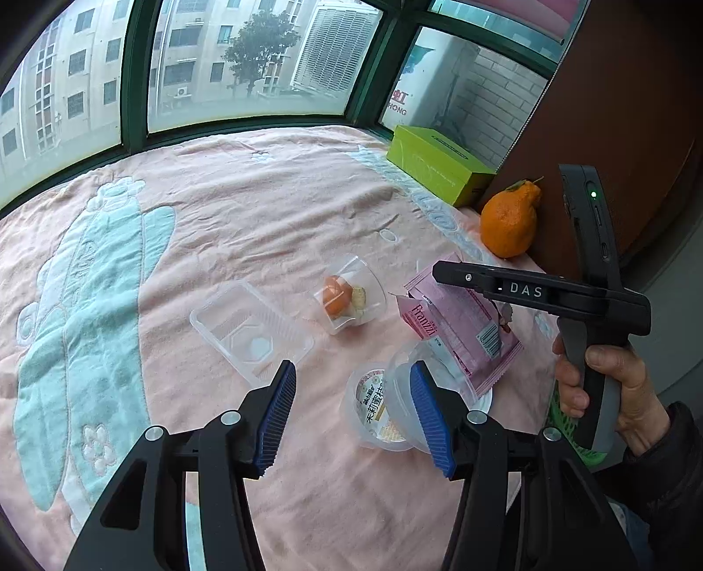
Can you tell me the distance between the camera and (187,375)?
0.577 ft

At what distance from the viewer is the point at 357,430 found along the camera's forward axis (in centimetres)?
16.2

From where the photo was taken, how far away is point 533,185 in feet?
1.18

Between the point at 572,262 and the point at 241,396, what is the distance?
0.58m

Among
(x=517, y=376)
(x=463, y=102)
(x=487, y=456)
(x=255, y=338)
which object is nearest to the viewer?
(x=487, y=456)

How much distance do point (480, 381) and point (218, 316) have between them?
0.801 feet

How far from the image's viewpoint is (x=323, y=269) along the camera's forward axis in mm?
286

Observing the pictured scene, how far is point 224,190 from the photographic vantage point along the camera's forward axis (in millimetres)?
322

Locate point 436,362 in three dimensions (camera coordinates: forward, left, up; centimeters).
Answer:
(22.9, -7.7, -5.7)

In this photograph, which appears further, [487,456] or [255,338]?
[255,338]

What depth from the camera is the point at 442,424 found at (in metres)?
0.08

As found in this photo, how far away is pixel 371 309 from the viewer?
0.822 feet

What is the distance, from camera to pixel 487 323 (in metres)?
0.22

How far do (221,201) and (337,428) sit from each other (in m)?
0.30

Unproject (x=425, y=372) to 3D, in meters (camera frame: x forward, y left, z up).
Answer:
(0.110, -0.032, -0.032)

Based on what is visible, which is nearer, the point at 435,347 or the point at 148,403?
the point at 148,403

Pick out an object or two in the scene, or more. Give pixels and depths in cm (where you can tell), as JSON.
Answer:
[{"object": "pink Franzzi wrapper", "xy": [462, 325], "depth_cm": 22.2}, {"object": "pink blanket", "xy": [263, 219], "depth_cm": 30.8}, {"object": "whole orange fruit", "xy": [509, 224], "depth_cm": 37.6}, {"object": "green basket", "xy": [567, 421]}, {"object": "green box", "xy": [439, 167], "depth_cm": 46.8}, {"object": "clear flat tray", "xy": [250, 330]}]

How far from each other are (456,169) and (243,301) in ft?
1.44
